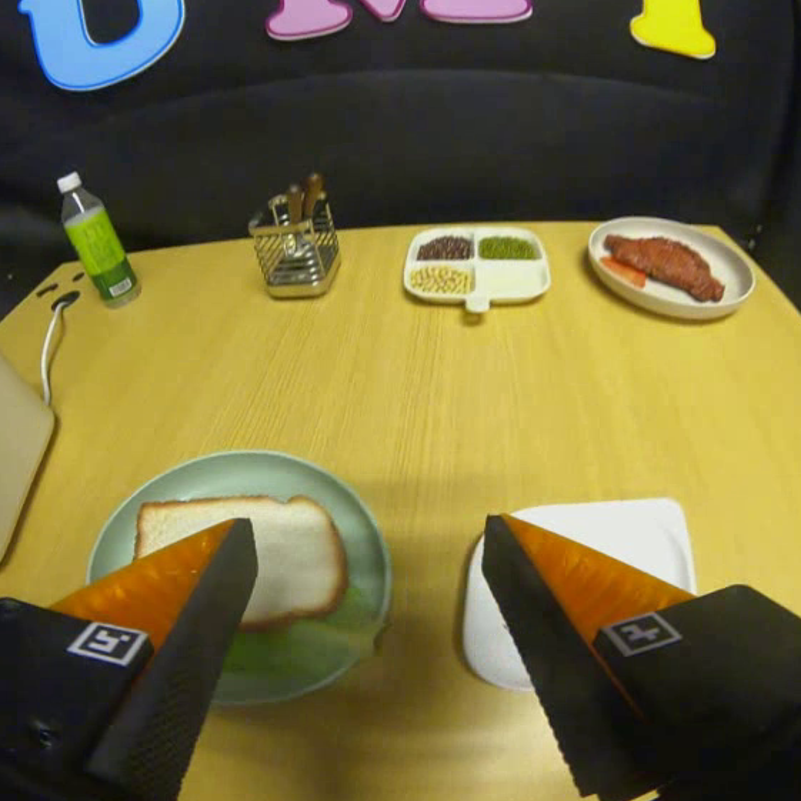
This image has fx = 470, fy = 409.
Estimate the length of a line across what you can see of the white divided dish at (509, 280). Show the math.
Physical size ~ 15.9 cm
Edge pixels: (404, 269), (548, 269)
Size in the image = 548 - 404 = 144 px
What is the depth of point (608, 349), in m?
0.387
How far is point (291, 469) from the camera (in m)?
0.305
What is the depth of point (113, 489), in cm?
33.2
